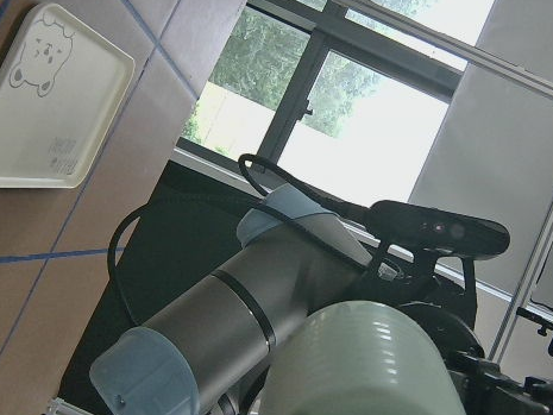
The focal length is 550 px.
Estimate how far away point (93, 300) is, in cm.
124.4
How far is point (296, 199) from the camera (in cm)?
48.1
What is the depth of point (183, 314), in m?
0.377
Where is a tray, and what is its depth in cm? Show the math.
Pixel: (55, 96)
Endpoints: (12, 187), (88, 27)
Size in pixels = sqrt((88 - 12)**2 + (187 - 27)**2) = 177 px
Real size ~ 22.4 cm
Depth = focal length * real size / size in pixels = 550 * 22.4 / 177 = 69.6 cm
